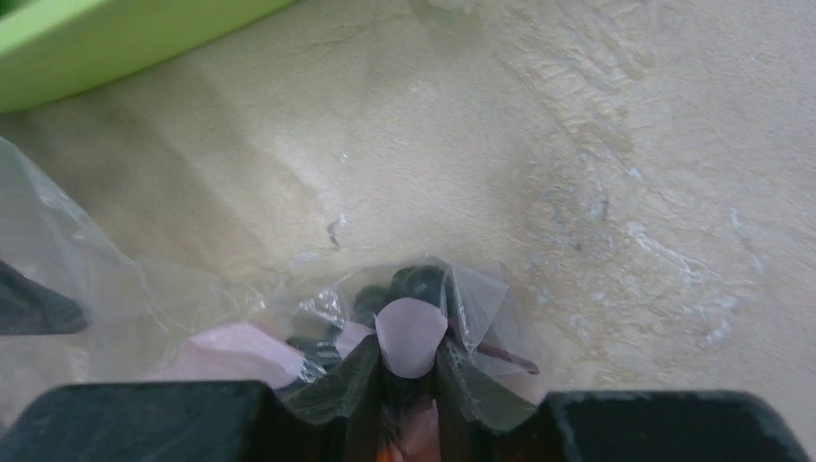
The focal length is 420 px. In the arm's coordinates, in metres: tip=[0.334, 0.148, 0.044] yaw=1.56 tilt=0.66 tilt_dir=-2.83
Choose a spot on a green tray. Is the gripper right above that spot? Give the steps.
Green tray: at (80, 58)
Spot straight below the gripper: (408, 339)
Gap right in the image ≈ -0.123 m
Gap up in the image ≈ 0.101 m
Image right, in the arm's axes = (cos(yaw), sin(yaw)) = (cos(1.56), sin(1.56)) = (0.011, 1.000)
Image up, in the arm's axes = (-sin(yaw), cos(yaw)) = (-1.000, 0.011)
Move = gap right * image right + gap up * image up = -0.123 * (0.011, 1.000) + 0.101 * (-1.000, 0.011) = (-0.102, -0.122) m
Goal = tip + move = (0.334, 0.148) + (-0.102, -0.122) = (0.232, 0.026) m
Distance to move = sqrt((-0.102)^2 + (-0.122)^2) = 0.159 m
Lined up (within 0.02 m)? 0.159 >= 0.02, so no
